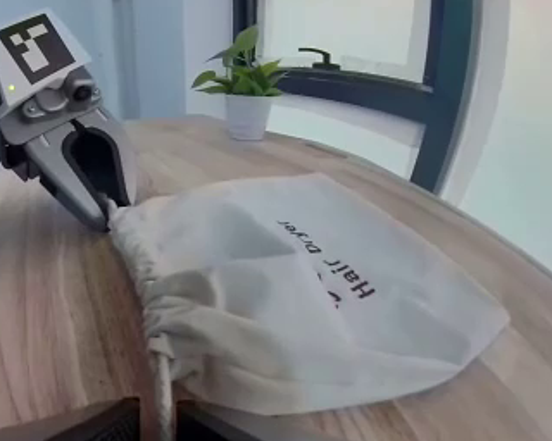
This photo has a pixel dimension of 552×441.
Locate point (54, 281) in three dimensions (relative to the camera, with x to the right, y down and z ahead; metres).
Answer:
(-0.151, 0.038, 0.133)

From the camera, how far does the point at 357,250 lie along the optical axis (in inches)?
8.10

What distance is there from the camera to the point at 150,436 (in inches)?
3.18

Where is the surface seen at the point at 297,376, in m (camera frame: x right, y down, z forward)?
(0.014, 0.068, 0.108)

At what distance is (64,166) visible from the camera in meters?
0.17

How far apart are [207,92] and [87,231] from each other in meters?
0.48

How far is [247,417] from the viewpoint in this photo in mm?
75

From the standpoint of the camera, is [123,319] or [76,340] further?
[123,319]

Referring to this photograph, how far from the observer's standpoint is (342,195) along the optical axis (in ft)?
0.96

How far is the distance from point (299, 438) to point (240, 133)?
23.29 inches

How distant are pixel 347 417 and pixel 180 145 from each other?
20.54 inches

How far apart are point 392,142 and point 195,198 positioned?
2.649ft

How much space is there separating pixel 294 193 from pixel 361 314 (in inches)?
5.69

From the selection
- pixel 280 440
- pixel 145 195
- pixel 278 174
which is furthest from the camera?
pixel 278 174

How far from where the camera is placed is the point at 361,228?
237mm

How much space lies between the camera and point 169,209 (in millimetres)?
205

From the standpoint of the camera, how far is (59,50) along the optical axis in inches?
5.93

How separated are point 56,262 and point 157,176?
0.21 meters

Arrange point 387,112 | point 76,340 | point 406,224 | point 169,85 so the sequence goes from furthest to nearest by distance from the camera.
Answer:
point 169,85
point 387,112
point 406,224
point 76,340

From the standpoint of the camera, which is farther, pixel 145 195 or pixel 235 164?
pixel 235 164

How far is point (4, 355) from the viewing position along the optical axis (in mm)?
74

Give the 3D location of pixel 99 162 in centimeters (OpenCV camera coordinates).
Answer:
(-16.3, -6.4, 21.4)

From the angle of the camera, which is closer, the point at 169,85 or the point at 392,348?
the point at 392,348
